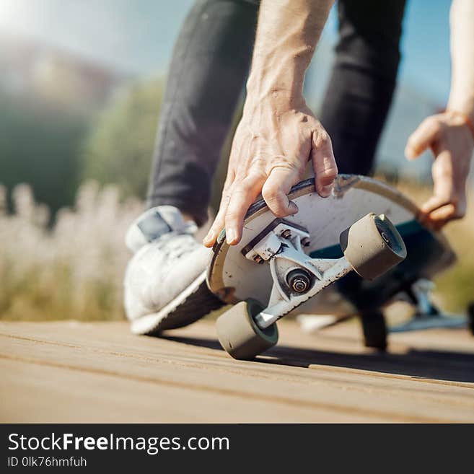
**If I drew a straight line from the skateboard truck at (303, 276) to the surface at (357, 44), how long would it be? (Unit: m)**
0.583

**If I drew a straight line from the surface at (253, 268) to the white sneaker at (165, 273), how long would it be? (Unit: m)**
0.150

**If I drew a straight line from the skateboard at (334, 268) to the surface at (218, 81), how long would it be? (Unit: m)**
0.412

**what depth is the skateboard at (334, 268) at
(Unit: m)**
0.999

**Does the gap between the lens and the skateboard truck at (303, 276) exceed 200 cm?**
No.

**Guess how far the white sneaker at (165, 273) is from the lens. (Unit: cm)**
114.3

